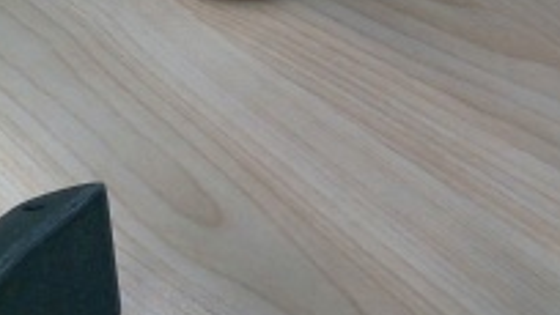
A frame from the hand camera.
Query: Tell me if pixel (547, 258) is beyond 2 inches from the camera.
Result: Yes.
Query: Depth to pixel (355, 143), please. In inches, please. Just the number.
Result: 3.8
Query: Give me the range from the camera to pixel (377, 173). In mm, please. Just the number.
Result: 92
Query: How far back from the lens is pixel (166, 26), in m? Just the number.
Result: 0.106
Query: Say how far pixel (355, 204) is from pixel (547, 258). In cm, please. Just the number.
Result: 3.1
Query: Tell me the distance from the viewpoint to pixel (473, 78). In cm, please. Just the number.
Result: 11.1
